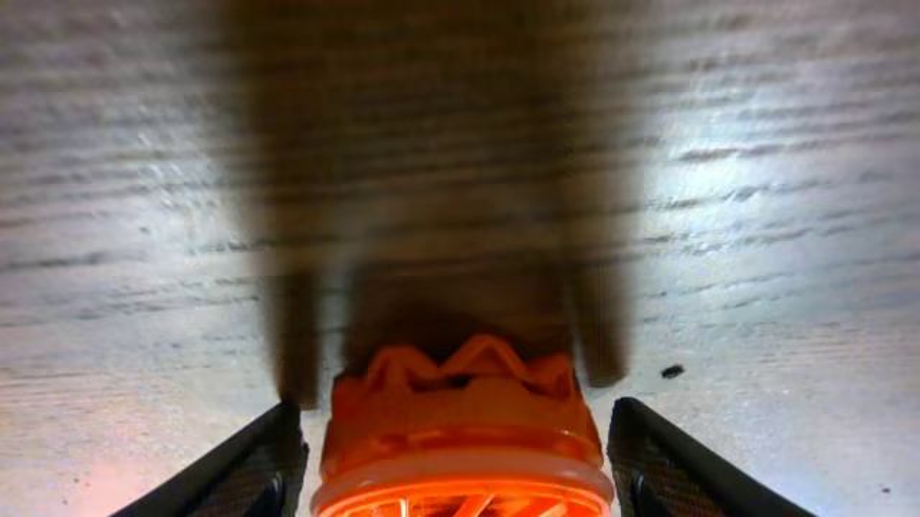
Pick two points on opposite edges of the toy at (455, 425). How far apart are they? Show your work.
Physical size ≈ 4.3 cm
Endpoints: (328, 425), (595, 425)
Apparent size = 595 - 328 = 267 px
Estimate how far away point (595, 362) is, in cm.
8.6
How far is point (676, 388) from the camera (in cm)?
9.6
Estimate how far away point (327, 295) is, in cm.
6.7
